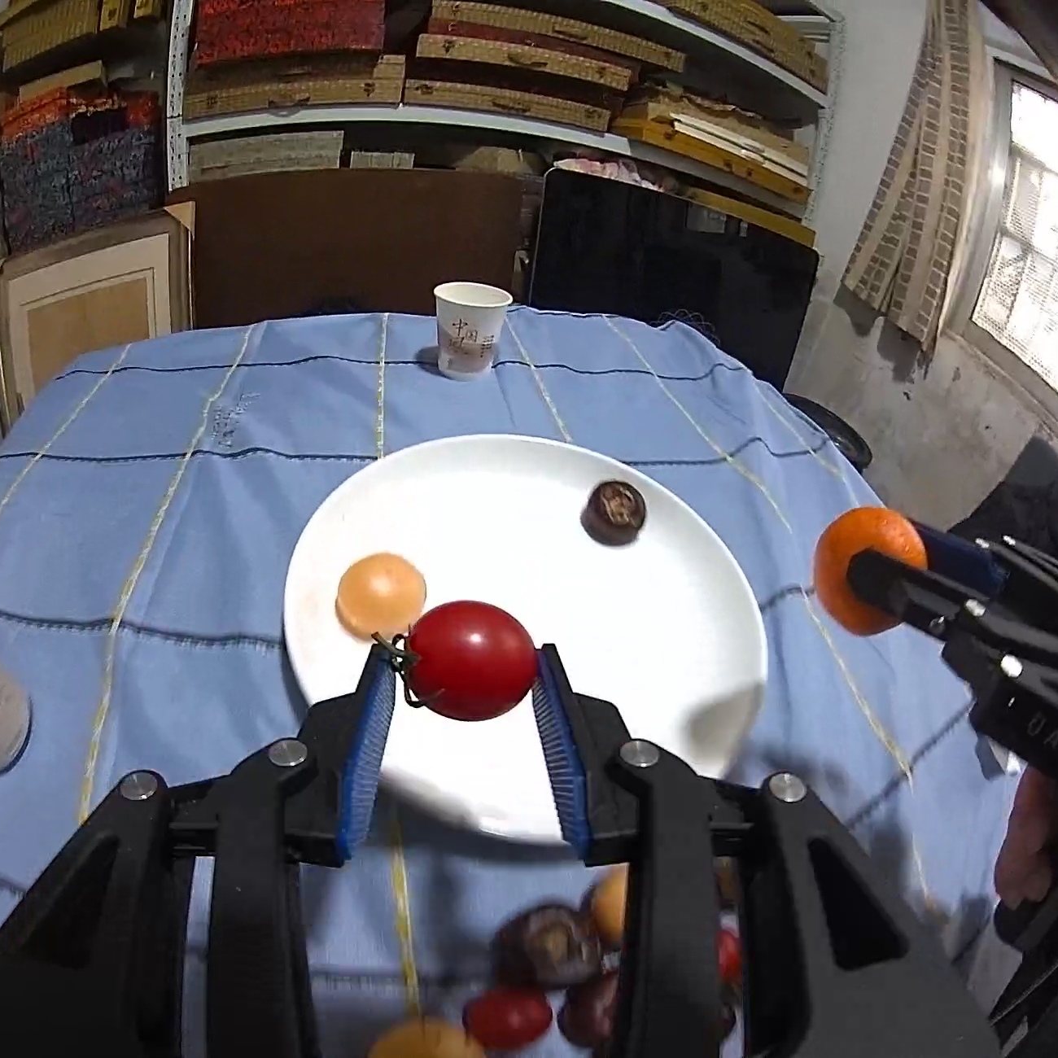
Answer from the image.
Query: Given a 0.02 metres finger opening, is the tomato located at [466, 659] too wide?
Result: yes
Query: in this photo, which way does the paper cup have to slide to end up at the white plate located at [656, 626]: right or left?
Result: right
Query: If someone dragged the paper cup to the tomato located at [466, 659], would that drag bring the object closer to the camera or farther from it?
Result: closer
